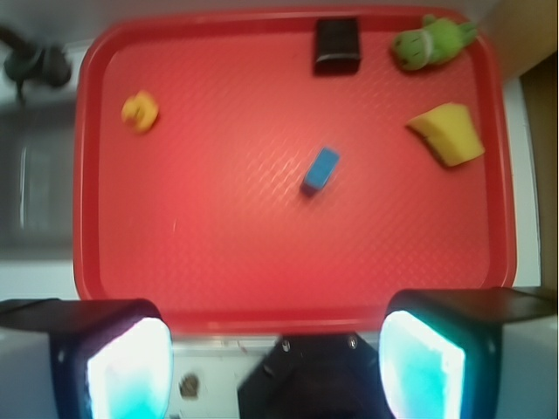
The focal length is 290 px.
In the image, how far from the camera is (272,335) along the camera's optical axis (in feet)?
0.855

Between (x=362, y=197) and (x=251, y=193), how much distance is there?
0.105m

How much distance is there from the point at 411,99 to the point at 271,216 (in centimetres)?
17.9

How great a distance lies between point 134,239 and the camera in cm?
27.7

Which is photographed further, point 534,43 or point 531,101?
point 531,101

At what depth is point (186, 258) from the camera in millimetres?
274

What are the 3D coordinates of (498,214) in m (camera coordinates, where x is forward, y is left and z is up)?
(0.259, -0.221, -0.001)

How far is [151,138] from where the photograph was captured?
0.280 meters

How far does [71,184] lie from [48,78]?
0.118 metres

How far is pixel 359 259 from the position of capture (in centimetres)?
26.8

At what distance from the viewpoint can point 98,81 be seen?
287 millimetres

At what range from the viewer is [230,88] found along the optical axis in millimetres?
279

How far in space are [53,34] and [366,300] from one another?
0.430 meters

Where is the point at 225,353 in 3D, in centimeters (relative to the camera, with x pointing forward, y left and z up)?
(28.1, 3.9, -13.9)

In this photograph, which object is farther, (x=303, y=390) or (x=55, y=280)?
(x=55, y=280)

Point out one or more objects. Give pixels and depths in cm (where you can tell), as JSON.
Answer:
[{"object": "blue block", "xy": [320, 169]}, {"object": "tray", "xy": [96, 262], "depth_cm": 28.0}]

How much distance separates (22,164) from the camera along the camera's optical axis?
0.306 meters
